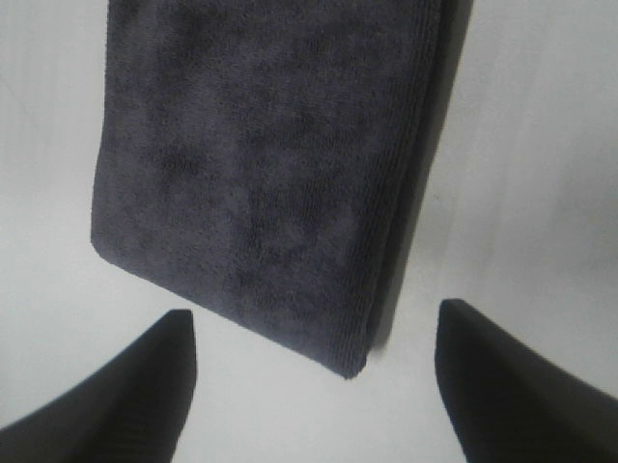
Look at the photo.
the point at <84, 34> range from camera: 23.4 centimetres
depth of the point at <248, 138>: 18.4 centimetres
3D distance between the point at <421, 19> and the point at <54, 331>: 26.1 centimetres
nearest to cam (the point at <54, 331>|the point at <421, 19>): the point at <421, 19>
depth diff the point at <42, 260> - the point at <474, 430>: 17.8 centimetres
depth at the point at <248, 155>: 18.5 centimetres
